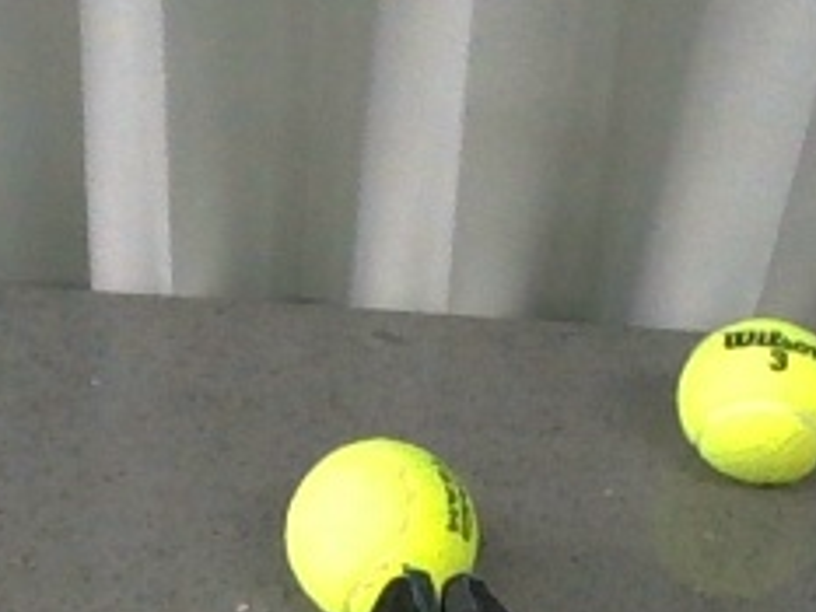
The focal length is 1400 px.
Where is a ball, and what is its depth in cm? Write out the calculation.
Location: (765, 403)
Opposite edges: (763, 319), (763, 484)
Size in pixels = 484 - 319 = 165 px
True size: about 6.7 cm
Distance = focal length * true size / size in pixels = 1400 * 6.7 / 165 = 56.8 cm
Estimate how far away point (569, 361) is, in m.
0.667
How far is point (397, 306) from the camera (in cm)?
69.8
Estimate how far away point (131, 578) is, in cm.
51.0
